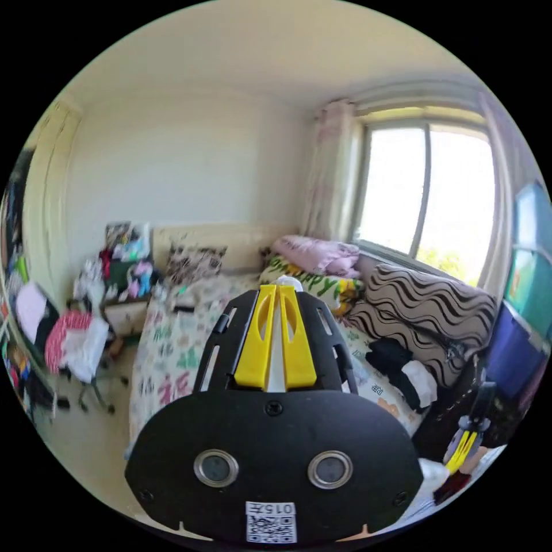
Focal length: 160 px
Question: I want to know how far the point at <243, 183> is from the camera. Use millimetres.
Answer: 1705 millimetres

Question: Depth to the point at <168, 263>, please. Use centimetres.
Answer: 147 centimetres

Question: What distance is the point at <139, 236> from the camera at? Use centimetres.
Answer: 133 centimetres

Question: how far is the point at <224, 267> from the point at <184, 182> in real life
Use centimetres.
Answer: 114 centimetres

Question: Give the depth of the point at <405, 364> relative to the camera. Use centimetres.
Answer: 71 centimetres

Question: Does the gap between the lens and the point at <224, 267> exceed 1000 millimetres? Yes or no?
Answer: yes

